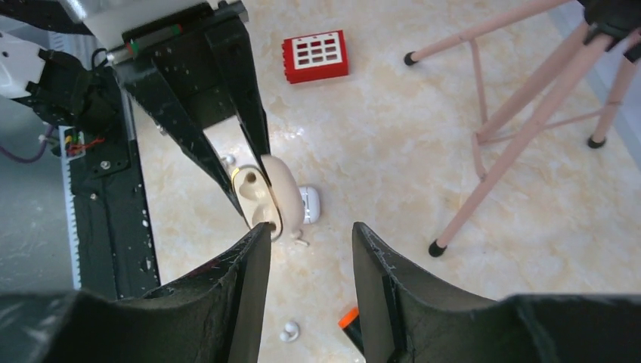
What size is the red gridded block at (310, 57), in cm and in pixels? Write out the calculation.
Physical span ≈ 9.9 cm
Edges: (283, 62), (346, 52)
Apparent span = √((346 - 283)² + (62 - 52)²) = 64 px
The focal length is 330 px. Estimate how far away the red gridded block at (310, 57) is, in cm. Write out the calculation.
Distance from the camera = focal length · physical span / apparent span = 330 · 9.9 / 64 = 51.0 cm
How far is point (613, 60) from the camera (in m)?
0.474
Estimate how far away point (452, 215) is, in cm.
46.4
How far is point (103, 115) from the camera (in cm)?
51.9
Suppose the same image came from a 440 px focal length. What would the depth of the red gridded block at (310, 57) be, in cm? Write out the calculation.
Distance from the camera = focal length · physical span / apparent span = 440 · 9.9 / 64 = 68.1 cm
